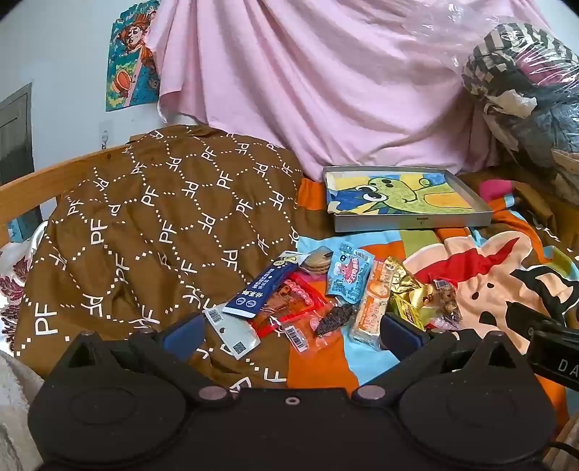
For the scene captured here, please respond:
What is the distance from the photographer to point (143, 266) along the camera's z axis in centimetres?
27.0

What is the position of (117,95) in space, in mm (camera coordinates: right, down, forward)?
(-547, -481, 611)

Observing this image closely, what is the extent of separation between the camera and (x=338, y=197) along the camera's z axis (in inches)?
23.25

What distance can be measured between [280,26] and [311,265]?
1.962ft

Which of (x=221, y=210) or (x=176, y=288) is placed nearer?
(x=176, y=288)

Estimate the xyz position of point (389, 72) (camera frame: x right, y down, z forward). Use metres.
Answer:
(0.254, -0.463, 0.567)

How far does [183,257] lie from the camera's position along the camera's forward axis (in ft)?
1.193

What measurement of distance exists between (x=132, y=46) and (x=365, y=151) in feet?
2.547

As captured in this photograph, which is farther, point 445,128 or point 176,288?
point 445,128

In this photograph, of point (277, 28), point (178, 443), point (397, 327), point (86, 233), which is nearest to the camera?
point (178, 443)

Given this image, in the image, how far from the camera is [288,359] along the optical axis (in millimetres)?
270

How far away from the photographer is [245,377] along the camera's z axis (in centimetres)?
24.1

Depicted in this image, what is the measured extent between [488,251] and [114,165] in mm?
722

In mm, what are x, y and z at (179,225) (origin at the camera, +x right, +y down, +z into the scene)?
(-172, -36, 389)

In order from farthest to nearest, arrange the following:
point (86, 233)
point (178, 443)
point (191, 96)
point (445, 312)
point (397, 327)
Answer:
point (191, 96) > point (445, 312) > point (86, 233) > point (397, 327) > point (178, 443)

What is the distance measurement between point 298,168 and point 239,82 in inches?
10.61

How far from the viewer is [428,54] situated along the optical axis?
53.2 centimetres

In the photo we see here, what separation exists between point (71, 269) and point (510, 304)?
0.596 meters

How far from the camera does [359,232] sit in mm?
494

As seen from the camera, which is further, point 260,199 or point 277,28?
point 277,28

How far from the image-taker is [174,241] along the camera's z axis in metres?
0.369

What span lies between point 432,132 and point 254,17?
22.24 inches

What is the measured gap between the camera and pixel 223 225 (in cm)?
42.9
